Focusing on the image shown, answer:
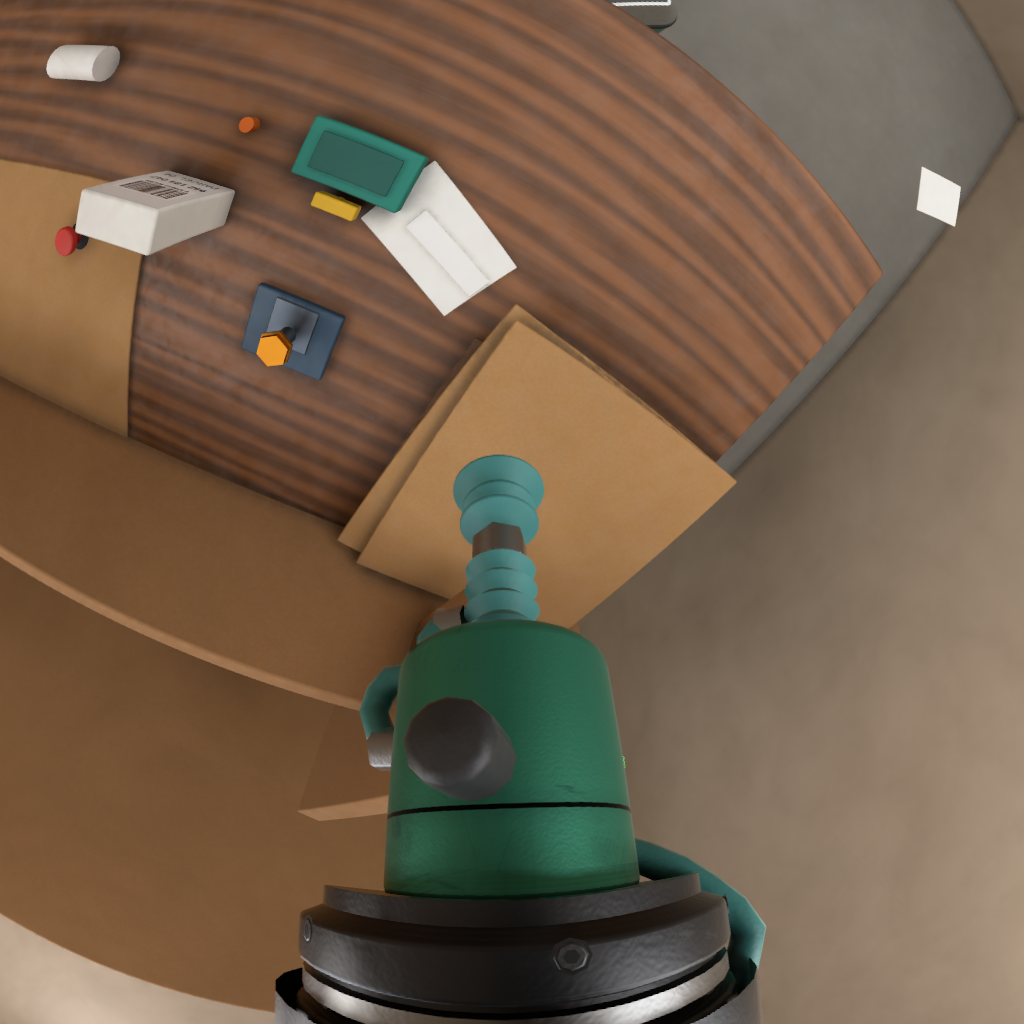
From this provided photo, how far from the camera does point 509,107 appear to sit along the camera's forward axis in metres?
0.391

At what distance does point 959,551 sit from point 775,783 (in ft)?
2.838

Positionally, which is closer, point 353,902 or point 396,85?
point 353,902

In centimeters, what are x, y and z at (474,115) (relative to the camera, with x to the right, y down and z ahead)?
(-4.5, -47.1, 39.6)

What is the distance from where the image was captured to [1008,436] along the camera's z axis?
71.2cm

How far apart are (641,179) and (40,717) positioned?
1.726m

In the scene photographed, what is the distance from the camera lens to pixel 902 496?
1025 mm

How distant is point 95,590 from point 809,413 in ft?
6.779

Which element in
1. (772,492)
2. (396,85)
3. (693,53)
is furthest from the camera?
(772,492)

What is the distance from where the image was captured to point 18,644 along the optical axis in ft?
2.305

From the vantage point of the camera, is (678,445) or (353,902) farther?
(678,445)

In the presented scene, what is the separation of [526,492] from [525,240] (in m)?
0.525

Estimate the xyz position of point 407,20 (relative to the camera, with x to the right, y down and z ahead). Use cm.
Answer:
(-12.2, -57.4, 29.7)

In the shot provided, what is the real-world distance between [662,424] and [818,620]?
1028 mm

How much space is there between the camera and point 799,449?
1.456 meters

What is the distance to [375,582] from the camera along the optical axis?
2.606 ft

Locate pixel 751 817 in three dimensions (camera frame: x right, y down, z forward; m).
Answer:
(0.748, 0.954, 1.062)

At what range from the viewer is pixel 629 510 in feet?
2.406

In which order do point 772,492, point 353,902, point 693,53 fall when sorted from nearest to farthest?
point 353,902 < point 693,53 < point 772,492

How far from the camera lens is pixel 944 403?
933 millimetres

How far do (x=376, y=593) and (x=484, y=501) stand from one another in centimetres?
72.6

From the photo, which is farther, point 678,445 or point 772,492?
point 772,492

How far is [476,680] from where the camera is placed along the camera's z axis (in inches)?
2.49
